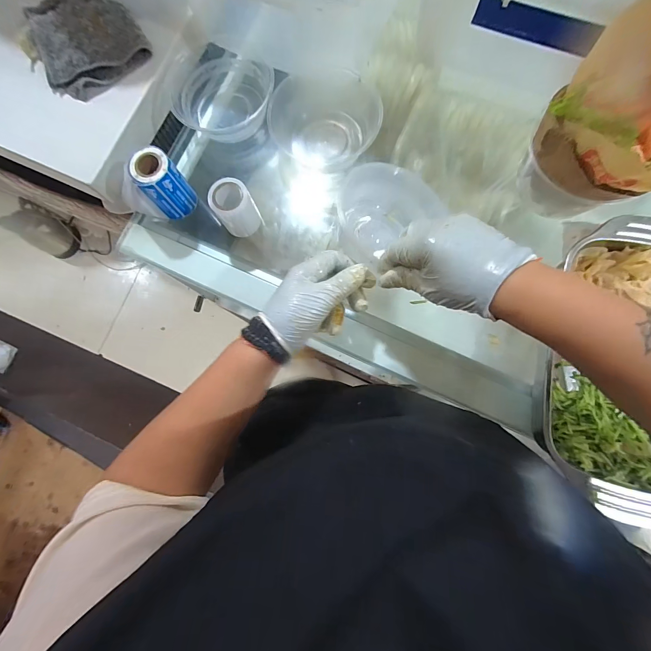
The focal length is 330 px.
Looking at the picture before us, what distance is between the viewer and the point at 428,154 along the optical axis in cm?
59.6

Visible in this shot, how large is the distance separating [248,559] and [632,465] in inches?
16.00

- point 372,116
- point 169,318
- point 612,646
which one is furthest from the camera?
point 169,318

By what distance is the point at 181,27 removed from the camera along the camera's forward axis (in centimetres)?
48.2

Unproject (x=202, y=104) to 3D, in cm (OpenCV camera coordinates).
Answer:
(-18.0, -32.3, 48.8)

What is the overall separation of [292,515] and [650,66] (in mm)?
524

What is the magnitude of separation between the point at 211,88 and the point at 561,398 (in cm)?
63.1

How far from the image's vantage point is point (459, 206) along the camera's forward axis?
593 mm

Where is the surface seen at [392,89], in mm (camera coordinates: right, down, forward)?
(122, -426, 603)

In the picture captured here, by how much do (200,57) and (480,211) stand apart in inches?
19.95

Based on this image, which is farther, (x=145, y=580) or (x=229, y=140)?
(x=229, y=140)

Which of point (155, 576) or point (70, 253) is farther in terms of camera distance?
point (70, 253)

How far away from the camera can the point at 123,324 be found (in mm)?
1502

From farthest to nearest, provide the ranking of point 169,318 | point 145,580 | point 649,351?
point 169,318 > point 649,351 > point 145,580

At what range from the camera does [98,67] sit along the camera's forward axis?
0.447 m

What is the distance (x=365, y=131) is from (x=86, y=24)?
387 millimetres

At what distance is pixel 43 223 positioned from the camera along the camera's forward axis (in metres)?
1.462

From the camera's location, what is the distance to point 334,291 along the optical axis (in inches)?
12.99

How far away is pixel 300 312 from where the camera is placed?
32.4 centimetres

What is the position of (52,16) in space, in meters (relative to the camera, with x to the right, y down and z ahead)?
(-0.366, -0.415, 0.449)

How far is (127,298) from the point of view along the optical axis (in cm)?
149.1

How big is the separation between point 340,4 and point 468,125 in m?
0.309

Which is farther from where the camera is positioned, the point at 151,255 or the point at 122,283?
the point at 122,283
